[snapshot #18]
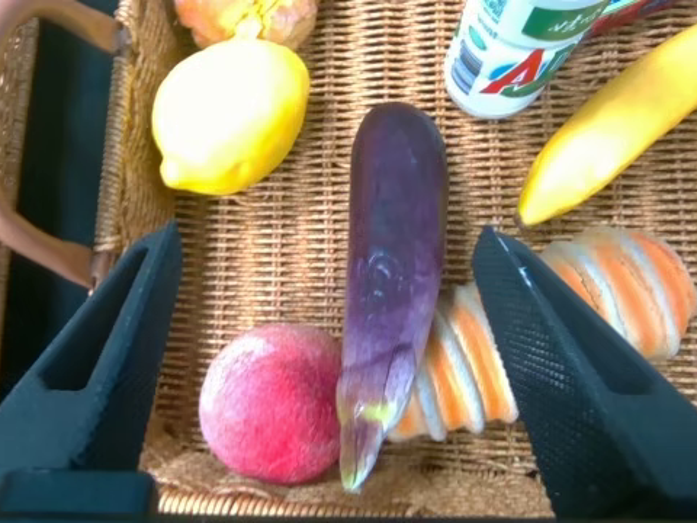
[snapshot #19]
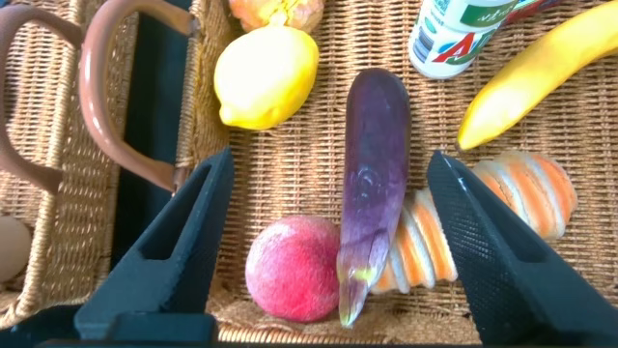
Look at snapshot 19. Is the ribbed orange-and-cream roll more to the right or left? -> right
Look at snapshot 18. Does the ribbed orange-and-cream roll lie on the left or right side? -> right
